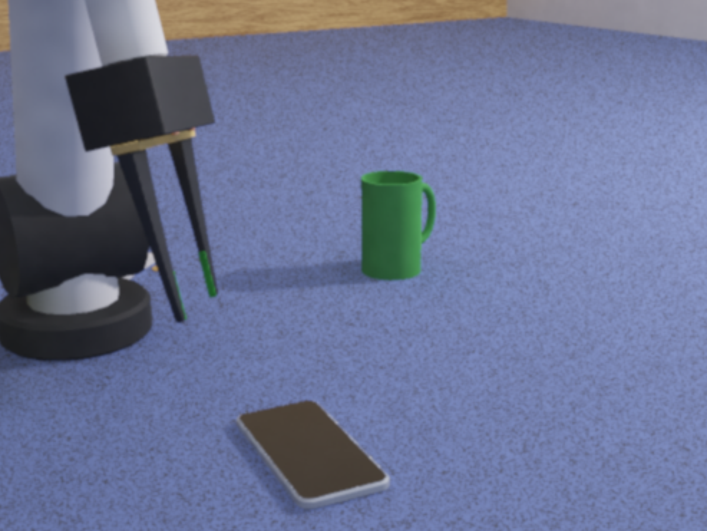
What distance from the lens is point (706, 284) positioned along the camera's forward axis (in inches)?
43.33

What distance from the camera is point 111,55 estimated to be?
0.666 metres

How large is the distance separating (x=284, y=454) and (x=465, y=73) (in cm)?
196.7

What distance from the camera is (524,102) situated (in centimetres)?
218.3

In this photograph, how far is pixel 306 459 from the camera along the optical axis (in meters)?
0.735

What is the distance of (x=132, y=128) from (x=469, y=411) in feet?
1.173

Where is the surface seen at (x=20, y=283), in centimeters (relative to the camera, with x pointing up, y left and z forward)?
(-1.6, 29.0, 89.9)

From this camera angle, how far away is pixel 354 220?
4.410 ft

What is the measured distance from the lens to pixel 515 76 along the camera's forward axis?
2.533 metres

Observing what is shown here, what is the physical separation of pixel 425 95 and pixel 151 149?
0.746m

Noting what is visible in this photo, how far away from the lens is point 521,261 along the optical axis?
46.39 inches

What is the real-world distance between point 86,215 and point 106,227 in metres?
0.021

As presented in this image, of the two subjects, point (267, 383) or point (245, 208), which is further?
point (245, 208)

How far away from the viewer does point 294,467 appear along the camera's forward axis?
726 mm

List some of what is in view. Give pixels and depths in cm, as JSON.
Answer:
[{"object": "phone", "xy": [311, 454], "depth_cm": 74.3}, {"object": "mug", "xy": [393, 224], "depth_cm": 110.0}]

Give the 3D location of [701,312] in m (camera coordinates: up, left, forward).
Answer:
(-0.047, -0.352, 1.025)

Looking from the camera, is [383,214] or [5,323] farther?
[383,214]
